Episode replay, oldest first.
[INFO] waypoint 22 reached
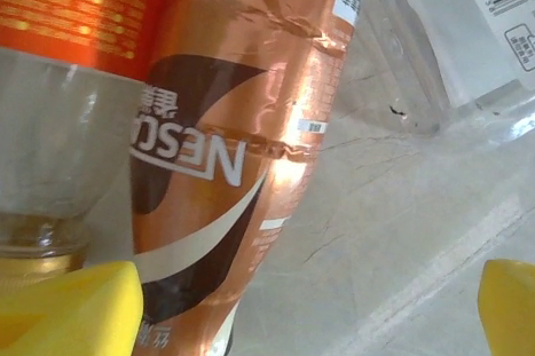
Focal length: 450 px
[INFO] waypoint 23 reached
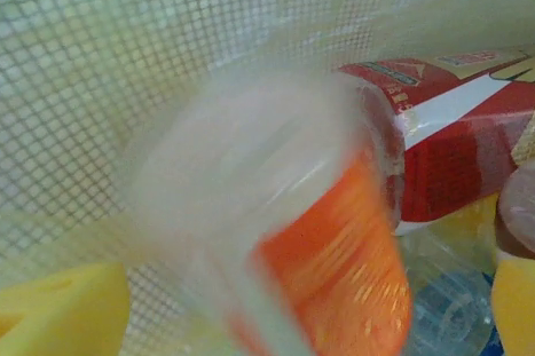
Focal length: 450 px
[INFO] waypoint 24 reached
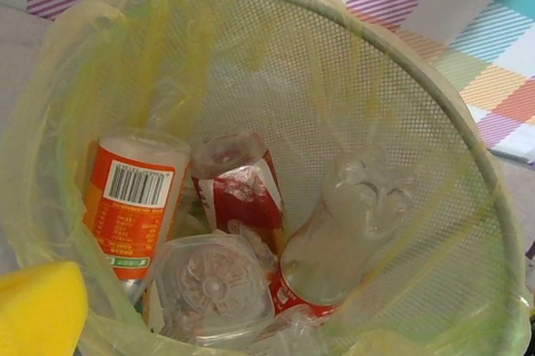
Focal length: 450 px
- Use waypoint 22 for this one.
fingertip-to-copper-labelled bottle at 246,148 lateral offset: 17 mm left
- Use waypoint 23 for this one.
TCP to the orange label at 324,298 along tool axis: 24 mm
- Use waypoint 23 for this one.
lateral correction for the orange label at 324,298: 5 mm right
